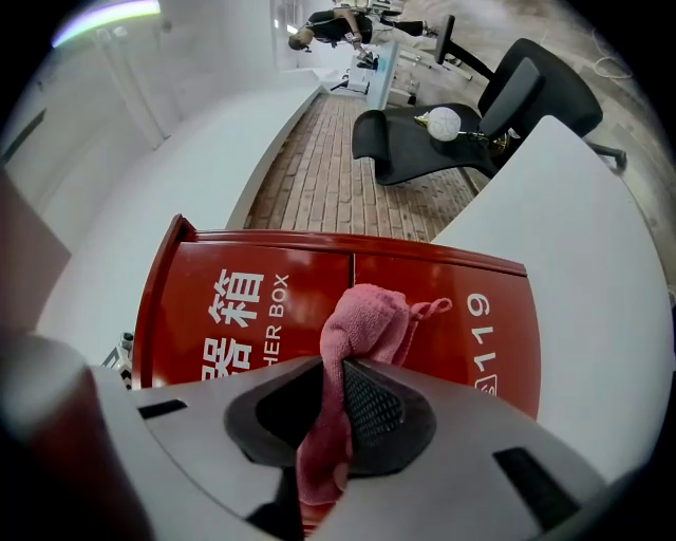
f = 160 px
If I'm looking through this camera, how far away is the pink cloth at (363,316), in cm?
10.3
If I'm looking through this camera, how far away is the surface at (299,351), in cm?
11.5
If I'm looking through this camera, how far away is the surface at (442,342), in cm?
12.3
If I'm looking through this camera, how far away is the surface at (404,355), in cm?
11.4
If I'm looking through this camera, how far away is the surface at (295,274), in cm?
13.5
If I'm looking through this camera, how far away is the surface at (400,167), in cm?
60.4
